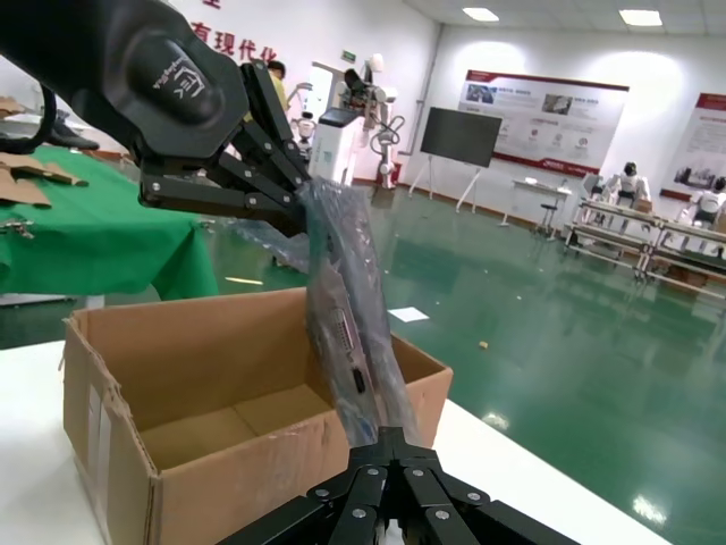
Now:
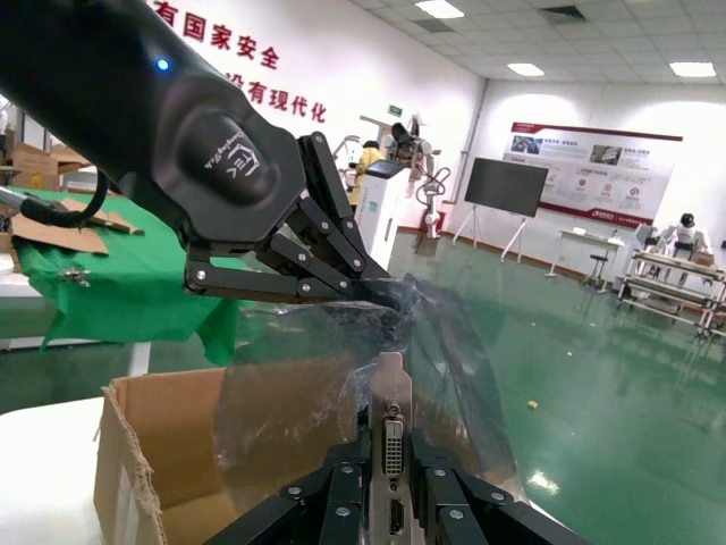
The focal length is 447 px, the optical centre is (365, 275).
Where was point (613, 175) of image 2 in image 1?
[563, 125]
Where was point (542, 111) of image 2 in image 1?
[497, 59]
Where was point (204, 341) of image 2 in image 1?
[160, 292]
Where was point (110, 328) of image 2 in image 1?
[60, 282]
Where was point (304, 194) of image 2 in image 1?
[248, 117]
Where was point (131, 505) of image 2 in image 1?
[102, 418]
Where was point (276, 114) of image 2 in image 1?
hidden
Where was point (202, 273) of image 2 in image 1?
[157, 184]
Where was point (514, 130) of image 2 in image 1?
[469, 78]
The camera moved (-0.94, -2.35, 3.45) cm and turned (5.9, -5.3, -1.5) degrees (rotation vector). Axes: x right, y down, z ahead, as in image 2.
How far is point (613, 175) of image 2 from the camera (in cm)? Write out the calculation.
Match in image 1: (563, 125)
Lens distortion: small
Corrected for the turn = (563, 125) rotated by (-5.9, 5.3, 1.5) degrees = (612, 175)
Shift in x = 612 − 613 = -1 px, too small to triangulate
Estimated depth ≈ 626.2 cm
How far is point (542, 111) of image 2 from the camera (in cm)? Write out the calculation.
Match in image 1: (497, 59)
Lens distortion: small
Corrected for the turn = (497, 59) rotated by (-5.9, 5.3, 1.5) degrees = (542, 111)
Shift in x = 542 − 542 = 0 px, too small to triangulate
Estimated depth ≈ 696.7 cm
